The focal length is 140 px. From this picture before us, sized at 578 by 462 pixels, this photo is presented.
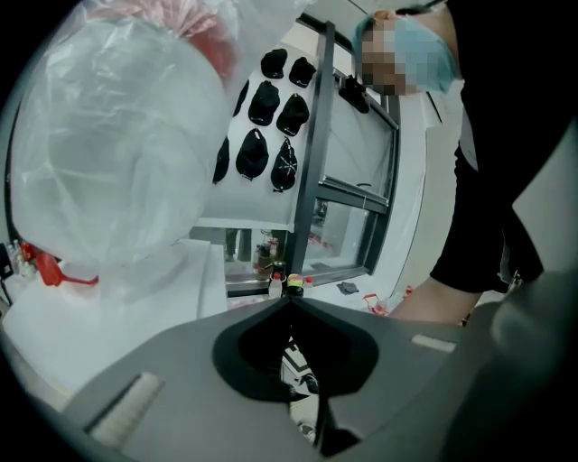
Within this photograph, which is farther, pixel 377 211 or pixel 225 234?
pixel 377 211

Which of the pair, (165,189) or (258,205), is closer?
(165,189)

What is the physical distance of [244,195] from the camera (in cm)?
64.5

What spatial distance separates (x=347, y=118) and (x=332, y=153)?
0.301 meters

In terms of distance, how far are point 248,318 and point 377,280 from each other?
1425 millimetres

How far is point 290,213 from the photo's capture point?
0.767m

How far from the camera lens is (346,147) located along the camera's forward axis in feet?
2.462

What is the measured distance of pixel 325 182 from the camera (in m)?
0.721

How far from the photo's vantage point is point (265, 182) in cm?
66.3

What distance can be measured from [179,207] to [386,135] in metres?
1.494

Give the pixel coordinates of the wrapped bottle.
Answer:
(118,152)

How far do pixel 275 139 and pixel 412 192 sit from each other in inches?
45.18

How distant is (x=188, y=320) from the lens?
0.283ft

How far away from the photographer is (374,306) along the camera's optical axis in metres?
0.635

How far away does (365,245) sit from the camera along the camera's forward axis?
4.034ft

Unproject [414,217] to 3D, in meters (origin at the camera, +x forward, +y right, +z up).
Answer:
(0.872, 1.022, 0.112)

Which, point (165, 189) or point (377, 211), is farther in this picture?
point (377, 211)

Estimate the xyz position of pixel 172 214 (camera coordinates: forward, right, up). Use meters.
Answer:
(0.095, -0.098, 0.014)
